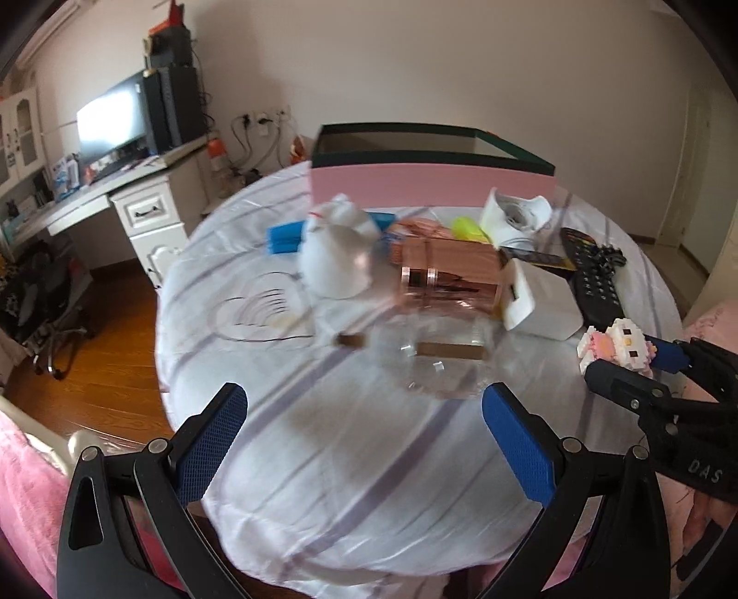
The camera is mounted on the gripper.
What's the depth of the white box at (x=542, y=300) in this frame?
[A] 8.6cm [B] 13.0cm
B

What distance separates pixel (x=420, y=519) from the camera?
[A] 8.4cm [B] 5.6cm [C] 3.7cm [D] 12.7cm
A

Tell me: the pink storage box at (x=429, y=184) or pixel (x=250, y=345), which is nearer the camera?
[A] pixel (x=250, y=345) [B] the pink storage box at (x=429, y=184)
A

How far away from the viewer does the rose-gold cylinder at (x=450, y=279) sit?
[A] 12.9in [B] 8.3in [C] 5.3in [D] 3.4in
C

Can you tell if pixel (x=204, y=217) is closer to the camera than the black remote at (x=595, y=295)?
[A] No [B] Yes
A

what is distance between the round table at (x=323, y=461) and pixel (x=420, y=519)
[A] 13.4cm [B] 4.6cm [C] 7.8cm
B

